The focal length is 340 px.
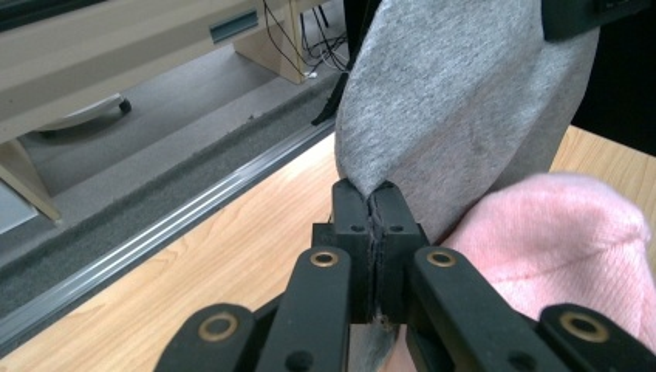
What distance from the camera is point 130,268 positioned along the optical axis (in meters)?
1.034

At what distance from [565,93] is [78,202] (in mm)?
1480

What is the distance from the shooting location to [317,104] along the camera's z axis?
5.069ft

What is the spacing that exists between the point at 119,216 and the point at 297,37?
41.09 inches

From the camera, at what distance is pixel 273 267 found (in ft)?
1.166

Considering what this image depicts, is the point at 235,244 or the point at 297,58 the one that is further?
the point at 297,58

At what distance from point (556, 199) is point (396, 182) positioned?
7.1cm

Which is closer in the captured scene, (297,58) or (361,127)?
(361,127)

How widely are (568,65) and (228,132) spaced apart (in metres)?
1.391

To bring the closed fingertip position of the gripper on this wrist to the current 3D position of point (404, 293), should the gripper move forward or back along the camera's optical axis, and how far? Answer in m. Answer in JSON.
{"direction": "back", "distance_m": 0.032}

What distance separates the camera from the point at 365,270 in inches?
3.23

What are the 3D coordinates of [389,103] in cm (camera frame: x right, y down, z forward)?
(1.9, -2.6, 10.5)

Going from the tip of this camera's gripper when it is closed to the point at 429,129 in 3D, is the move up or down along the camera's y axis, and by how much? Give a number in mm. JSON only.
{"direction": "up", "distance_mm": 27}

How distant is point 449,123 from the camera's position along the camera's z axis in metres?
0.126

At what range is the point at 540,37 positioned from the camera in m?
0.154

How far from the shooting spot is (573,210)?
134 mm

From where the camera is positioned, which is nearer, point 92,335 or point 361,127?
point 361,127

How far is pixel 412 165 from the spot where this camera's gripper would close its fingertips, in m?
0.034

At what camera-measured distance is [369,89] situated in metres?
0.102

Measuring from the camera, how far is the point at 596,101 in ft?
3.463

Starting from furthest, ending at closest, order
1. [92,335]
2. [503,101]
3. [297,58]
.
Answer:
1. [297,58]
2. [92,335]
3. [503,101]

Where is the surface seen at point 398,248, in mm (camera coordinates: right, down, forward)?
(17, 15, 81)

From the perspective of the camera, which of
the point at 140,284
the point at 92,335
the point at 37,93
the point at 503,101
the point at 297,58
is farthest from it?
the point at 297,58

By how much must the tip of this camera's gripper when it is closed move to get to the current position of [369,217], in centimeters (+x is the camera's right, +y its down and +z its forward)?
(0.2, 0.2, -1.5)

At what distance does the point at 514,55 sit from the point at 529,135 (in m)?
0.058

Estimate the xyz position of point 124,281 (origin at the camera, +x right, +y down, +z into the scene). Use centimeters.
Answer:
(-21.7, 10.1, 35.4)

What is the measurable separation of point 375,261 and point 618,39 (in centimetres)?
123.5
